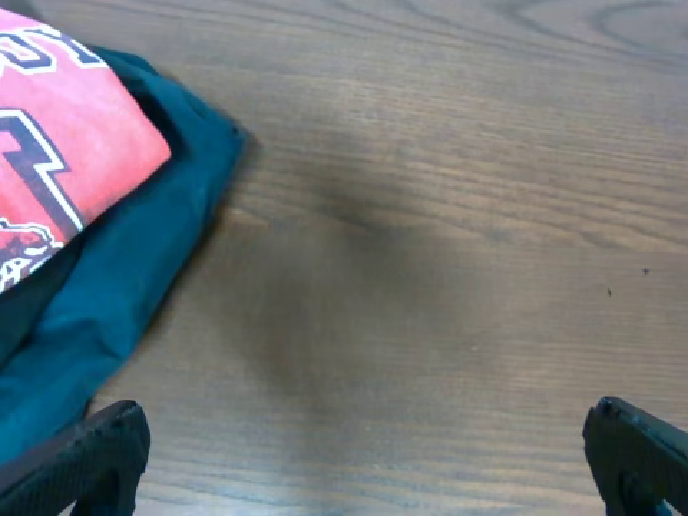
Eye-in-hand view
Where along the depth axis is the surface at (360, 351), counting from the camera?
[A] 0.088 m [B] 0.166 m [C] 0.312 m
[C]
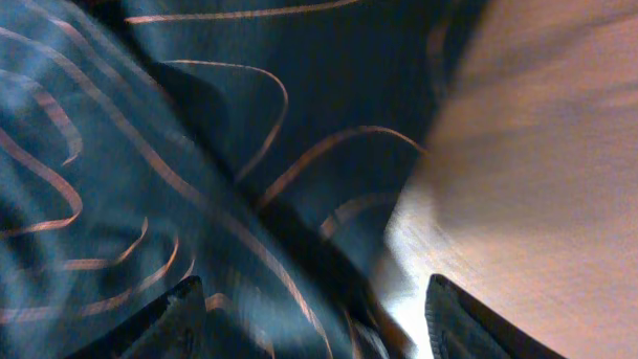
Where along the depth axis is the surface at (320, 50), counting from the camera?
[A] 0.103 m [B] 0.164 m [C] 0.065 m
[A]
